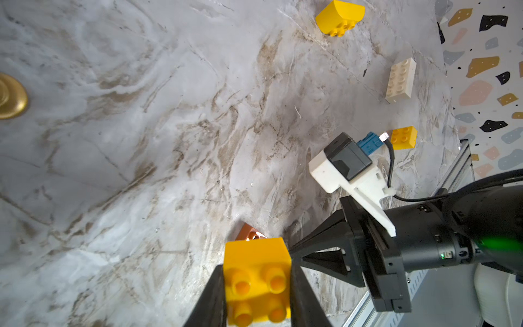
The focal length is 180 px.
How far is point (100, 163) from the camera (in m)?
0.151
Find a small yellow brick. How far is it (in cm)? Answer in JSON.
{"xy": [404, 135], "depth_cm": 32.8}
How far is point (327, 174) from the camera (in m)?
0.167
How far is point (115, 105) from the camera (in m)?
0.155
